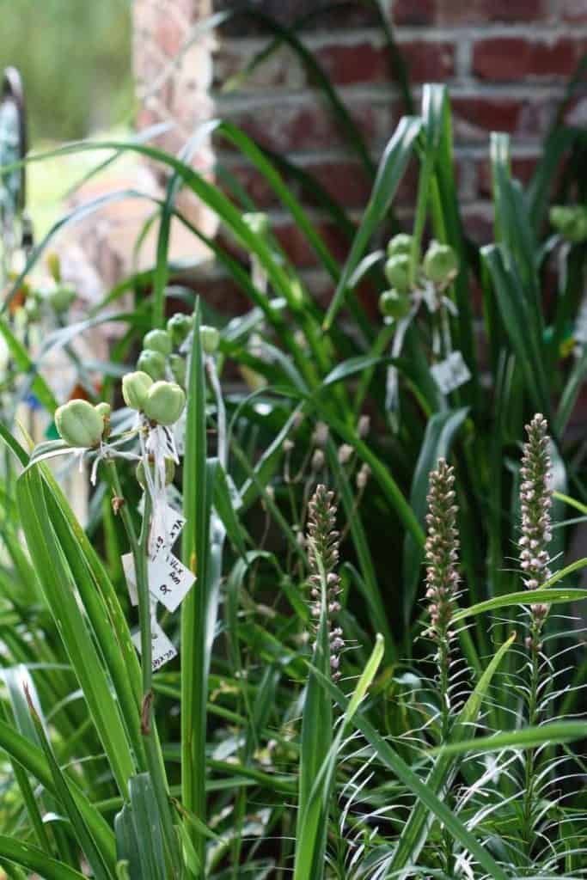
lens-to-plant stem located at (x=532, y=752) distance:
110.8 cm.
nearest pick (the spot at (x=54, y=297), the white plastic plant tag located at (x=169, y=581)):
The white plastic plant tag located at (x=169, y=581).
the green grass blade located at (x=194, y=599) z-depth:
120.4 cm.
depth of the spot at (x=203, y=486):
120.8 cm.
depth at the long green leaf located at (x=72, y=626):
116.5 cm.
